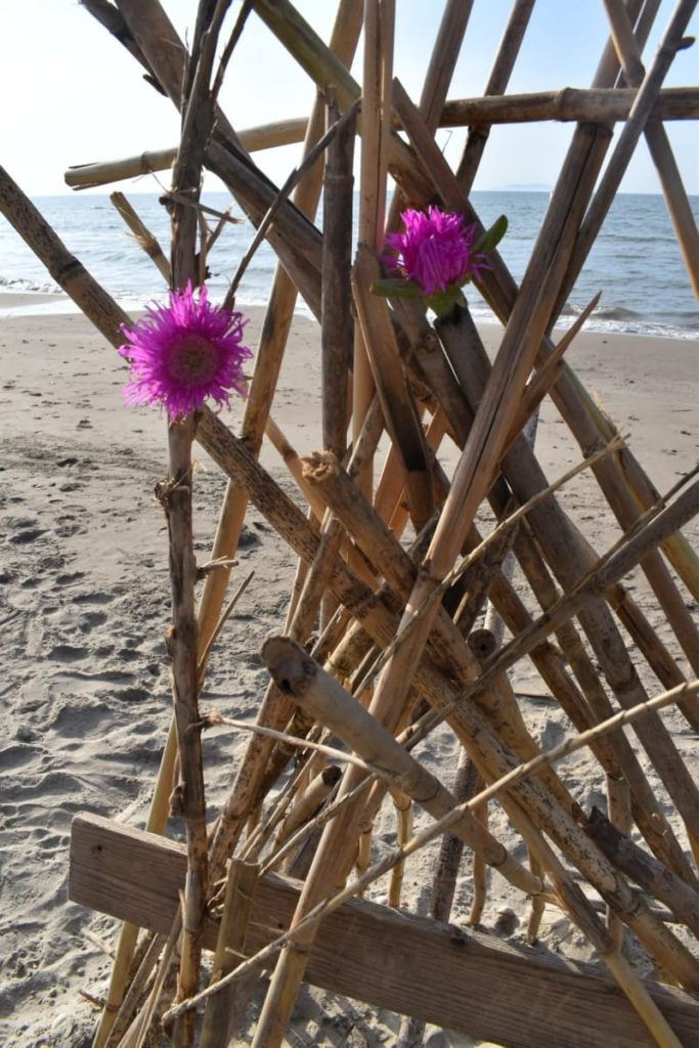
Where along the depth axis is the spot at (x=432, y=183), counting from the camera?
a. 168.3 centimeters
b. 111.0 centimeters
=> b
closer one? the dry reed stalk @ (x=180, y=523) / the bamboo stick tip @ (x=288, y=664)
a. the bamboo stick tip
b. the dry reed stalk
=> a
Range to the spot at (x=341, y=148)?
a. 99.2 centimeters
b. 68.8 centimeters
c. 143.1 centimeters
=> a
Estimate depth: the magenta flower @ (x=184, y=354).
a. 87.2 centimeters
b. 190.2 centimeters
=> a
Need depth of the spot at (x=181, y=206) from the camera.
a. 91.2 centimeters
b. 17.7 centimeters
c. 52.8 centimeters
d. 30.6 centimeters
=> a
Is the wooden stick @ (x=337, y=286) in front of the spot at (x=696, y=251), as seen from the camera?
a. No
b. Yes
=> b
